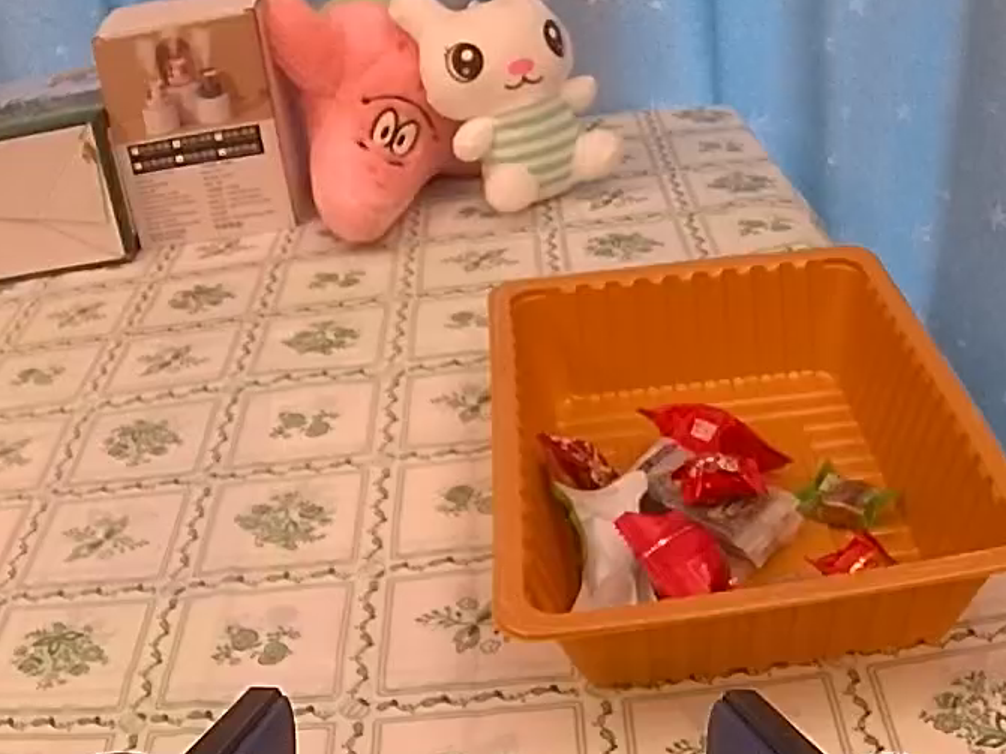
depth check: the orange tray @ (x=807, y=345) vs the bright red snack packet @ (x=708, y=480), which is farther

orange tray

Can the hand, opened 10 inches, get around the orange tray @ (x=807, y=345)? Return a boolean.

True

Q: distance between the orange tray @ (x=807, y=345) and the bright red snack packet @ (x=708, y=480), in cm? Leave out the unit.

16.0

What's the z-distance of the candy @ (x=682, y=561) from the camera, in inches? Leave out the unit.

17.4

